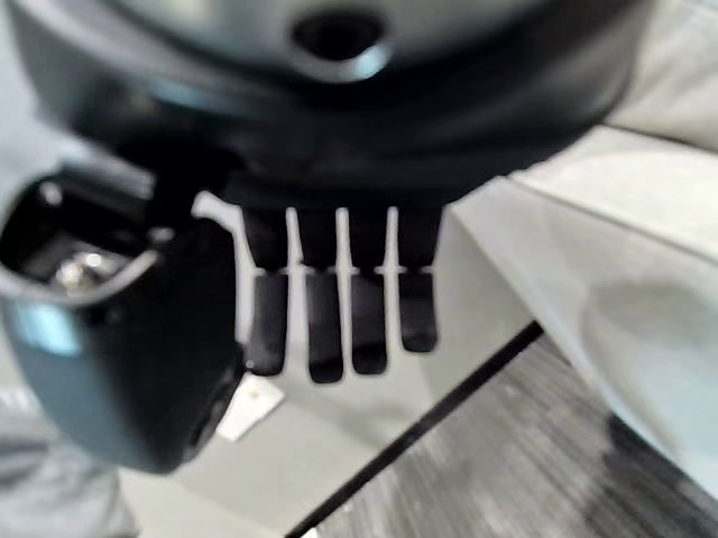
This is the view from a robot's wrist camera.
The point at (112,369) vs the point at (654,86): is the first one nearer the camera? yes
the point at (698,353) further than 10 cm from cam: yes
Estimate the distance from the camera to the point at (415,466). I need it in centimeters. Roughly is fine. 76 cm
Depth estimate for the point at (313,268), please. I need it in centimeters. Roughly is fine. 12 cm
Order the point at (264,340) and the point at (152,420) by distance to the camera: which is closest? the point at (152,420)
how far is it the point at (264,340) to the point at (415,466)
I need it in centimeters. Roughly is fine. 78 cm
